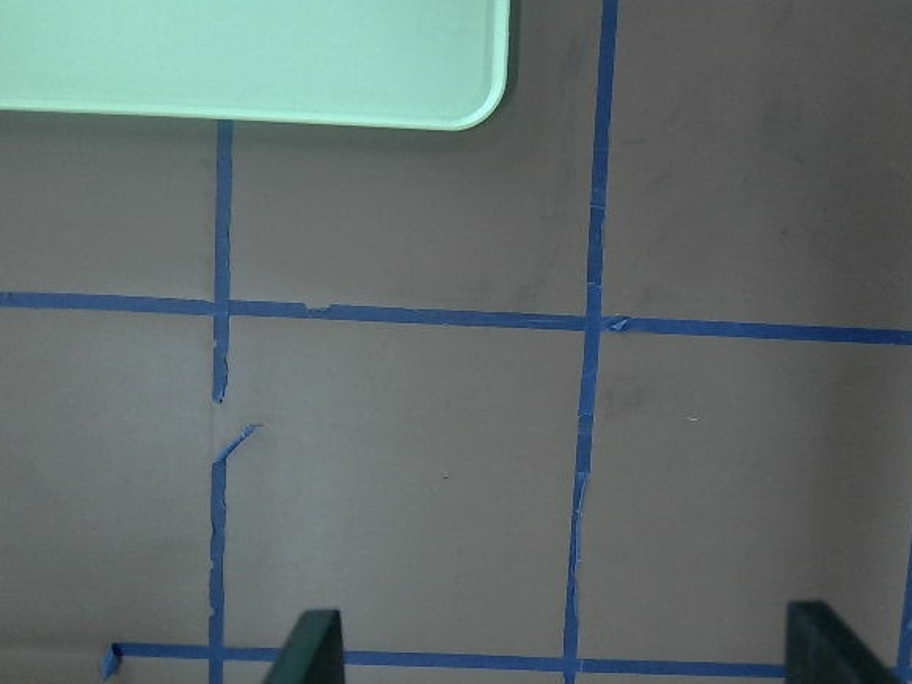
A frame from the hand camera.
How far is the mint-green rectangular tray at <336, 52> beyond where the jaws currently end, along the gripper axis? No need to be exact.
The mint-green rectangular tray at <336, 52> is 32 centimeters ahead.
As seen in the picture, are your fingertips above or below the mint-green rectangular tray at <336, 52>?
The fingertips appear below the mint-green rectangular tray at <336, 52> in the picture.
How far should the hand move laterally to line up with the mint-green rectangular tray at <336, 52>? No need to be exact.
Something like 12 centimeters left.
